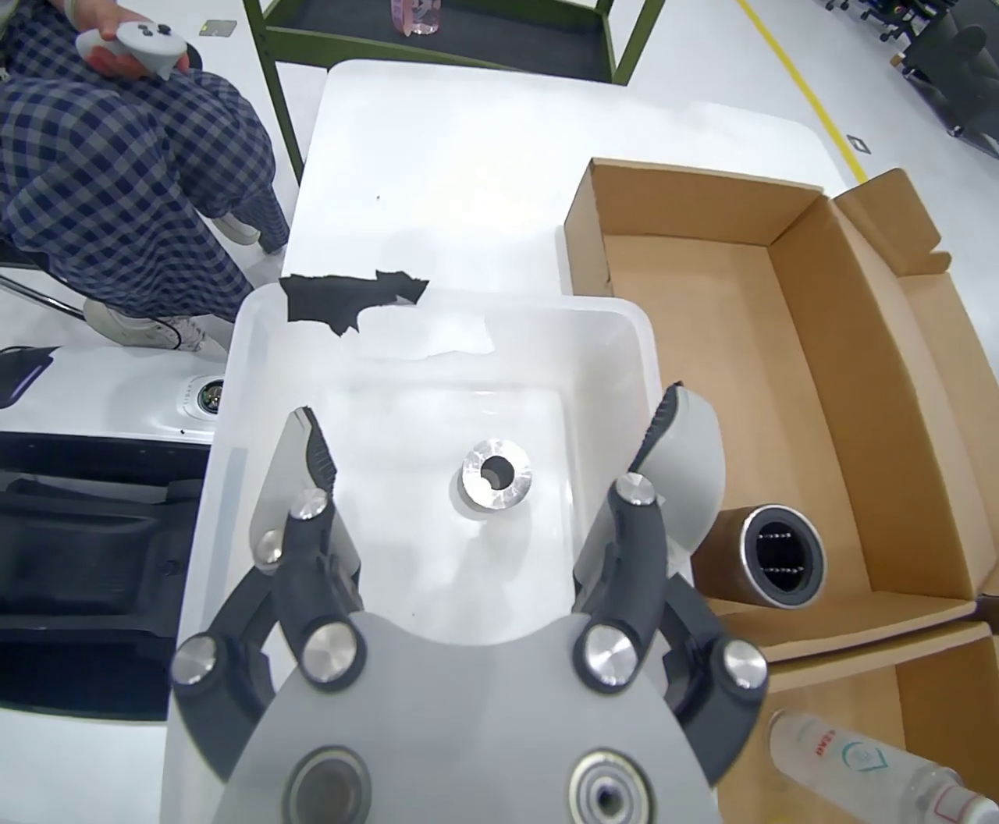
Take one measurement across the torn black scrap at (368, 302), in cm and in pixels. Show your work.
Real size ~ 6.3 cm
Opposite edges: (288, 306), (418, 300)
Apparent size = sqrt((418 - 288)**2 + (306 - 300)**2) = 130 px
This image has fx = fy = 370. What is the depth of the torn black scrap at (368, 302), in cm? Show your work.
Distance from the camera = focal length * real size / apparent size = 370 * 6.3 / 130 = 17.9 cm
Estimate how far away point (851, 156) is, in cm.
143.5
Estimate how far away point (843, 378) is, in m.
0.272
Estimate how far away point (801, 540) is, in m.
0.183
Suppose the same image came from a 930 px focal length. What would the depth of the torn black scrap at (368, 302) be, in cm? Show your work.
Distance from the camera = focal length * real size / apparent size = 930 * 6.3 / 130 = 45.1 cm
